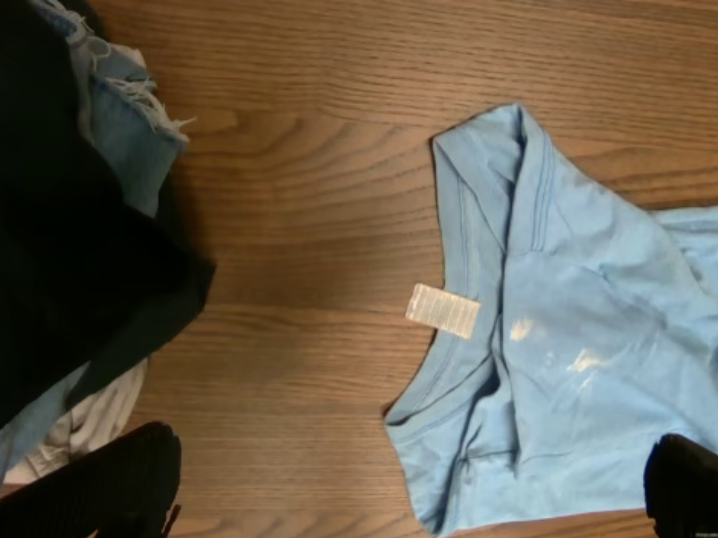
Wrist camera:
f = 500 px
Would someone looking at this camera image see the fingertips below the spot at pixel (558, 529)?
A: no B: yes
A

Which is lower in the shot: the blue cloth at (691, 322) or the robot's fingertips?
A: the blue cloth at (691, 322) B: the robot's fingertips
B

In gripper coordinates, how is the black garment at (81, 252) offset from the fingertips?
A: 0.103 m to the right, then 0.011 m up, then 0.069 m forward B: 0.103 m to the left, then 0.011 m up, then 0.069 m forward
B

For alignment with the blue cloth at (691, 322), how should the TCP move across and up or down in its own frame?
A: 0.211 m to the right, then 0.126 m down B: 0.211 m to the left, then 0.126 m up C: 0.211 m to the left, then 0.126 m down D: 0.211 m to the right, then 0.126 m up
A

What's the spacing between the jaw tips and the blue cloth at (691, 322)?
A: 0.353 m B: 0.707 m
A

